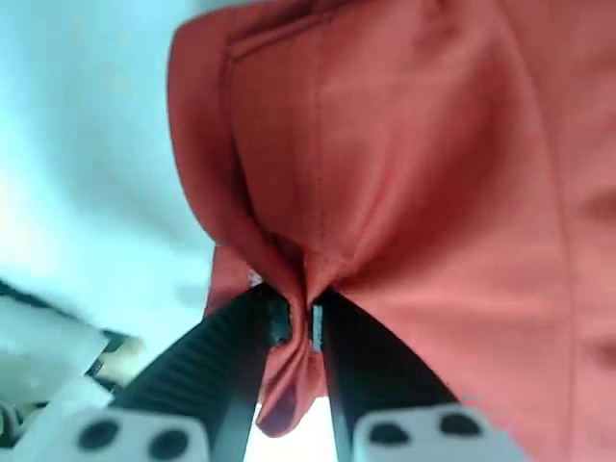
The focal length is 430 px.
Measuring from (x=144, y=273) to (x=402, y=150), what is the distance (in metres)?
0.09

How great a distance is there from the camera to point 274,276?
12.1cm

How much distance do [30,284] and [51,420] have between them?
0.05m

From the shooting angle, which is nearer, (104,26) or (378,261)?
(104,26)

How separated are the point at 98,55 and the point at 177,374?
73 mm

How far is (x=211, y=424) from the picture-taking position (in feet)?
0.26

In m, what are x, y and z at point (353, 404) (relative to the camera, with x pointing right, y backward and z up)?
(0.007, -0.083, -0.033)

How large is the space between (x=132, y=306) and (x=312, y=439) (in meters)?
0.08

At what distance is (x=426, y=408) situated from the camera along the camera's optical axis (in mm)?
81

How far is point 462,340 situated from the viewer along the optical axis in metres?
0.14

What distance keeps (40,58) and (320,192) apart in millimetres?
73

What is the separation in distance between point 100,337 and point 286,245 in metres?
0.08

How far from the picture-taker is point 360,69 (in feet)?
0.33

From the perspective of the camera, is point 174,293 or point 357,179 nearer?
point 357,179

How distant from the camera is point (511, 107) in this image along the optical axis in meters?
0.10

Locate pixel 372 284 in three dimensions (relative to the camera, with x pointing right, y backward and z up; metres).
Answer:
(0.016, -0.125, -0.015)

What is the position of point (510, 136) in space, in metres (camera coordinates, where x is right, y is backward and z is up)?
(0.047, -0.107, 0.023)

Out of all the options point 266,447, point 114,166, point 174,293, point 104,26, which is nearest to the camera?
point 104,26

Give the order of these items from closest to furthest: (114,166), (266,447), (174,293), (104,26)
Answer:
(104,26), (114,166), (174,293), (266,447)

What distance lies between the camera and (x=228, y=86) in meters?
0.10

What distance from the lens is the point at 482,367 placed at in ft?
0.47

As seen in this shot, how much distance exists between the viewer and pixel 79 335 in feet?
0.47

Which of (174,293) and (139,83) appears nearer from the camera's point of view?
(139,83)
